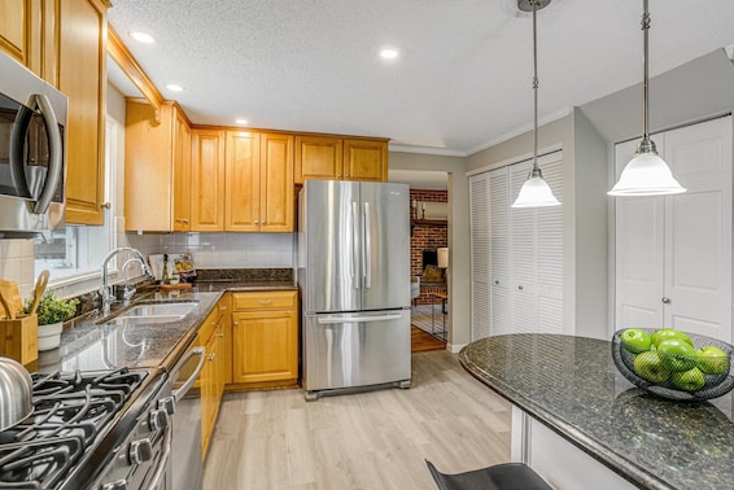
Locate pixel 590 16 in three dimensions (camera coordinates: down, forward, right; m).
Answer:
(-1.03, 1.73, 1.01)

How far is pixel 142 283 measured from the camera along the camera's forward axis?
10.3 feet

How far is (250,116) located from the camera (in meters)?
3.26

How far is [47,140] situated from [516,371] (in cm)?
152

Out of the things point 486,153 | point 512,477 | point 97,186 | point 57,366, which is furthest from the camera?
point 486,153

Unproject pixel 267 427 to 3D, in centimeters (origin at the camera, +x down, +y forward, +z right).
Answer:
(129, 280, -70)

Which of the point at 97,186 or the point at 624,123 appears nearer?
the point at 97,186

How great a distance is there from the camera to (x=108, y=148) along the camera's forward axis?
9.06 feet

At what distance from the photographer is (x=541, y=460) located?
1.28m

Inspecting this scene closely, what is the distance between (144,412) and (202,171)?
2.77 meters

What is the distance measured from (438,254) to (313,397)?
4.82 meters

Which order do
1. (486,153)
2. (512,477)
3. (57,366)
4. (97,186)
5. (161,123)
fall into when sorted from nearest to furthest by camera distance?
(512,477) < (57,366) < (97,186) < (161,123) < (486,153)

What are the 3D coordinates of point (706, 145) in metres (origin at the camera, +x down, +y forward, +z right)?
(-0.64, 2.44, 2.18)

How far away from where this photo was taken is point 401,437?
264 cm

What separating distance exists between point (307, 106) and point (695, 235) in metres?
2.83

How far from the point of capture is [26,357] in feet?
4.40

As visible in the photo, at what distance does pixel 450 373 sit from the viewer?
3.84m

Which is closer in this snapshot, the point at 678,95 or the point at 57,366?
the point at 57,366

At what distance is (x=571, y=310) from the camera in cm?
301

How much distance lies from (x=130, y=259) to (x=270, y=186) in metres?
1.35

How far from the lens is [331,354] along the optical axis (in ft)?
10.8

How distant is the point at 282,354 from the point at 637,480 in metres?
3.04
